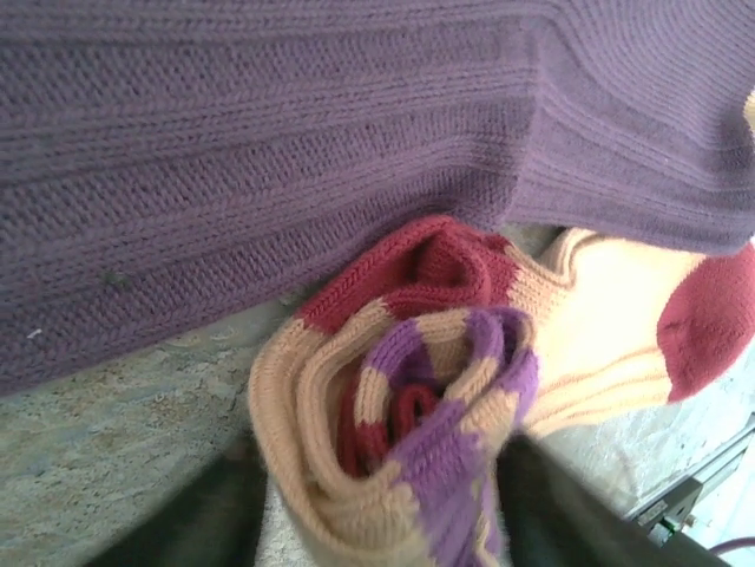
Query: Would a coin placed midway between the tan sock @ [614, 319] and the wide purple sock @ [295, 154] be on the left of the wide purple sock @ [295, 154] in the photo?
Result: no
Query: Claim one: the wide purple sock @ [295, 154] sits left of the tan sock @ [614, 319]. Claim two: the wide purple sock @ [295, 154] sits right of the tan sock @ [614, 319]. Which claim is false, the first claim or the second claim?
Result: the second claim
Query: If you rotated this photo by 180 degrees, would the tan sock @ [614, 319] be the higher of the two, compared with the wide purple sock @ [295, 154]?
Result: yes
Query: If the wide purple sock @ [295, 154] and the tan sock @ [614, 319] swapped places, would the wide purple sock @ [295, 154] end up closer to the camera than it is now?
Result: no
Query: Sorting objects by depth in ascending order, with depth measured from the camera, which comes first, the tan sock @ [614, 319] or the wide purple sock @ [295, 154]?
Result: the wide purple sock
